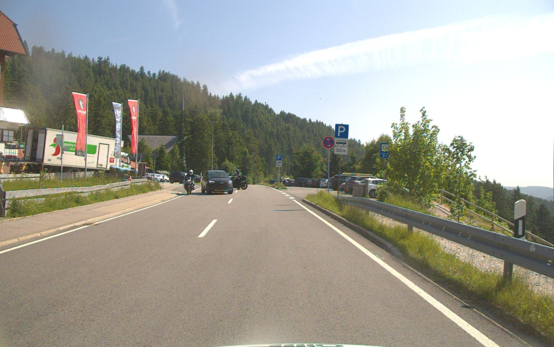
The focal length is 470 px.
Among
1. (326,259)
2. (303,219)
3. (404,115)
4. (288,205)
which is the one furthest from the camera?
(404,115)

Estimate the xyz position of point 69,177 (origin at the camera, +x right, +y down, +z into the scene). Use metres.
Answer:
(-13.95, 0.44, 30.74)

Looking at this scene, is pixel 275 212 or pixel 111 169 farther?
pixel 111 169

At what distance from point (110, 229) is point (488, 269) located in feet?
30.2

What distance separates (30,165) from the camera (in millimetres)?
34553

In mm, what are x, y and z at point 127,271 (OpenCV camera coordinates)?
(-2356, 1474, 7131)

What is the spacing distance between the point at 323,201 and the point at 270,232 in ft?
26.6

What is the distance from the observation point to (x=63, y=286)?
6147 millimetres

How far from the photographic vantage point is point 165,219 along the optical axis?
14927 mm

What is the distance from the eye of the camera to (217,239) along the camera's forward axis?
10462mm

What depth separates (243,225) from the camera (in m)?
13.3

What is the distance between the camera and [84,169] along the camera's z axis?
127 ft

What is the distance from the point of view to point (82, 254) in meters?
8.58

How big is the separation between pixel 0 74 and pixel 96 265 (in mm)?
42731

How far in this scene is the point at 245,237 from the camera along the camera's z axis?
35.6ft

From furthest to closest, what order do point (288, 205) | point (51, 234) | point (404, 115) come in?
point (404, 115) > point (288, 205) > point (51, 234)

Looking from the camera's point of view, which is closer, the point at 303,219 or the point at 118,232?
the point at 118,232

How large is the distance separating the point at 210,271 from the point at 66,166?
33.3 meters

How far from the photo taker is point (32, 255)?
871cm

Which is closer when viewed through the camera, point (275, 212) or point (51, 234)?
point (51, 234)

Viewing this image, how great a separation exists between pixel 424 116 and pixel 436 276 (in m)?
17.1

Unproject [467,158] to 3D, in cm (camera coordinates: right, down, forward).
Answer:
(766, -49, 1916)

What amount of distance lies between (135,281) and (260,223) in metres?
7.67
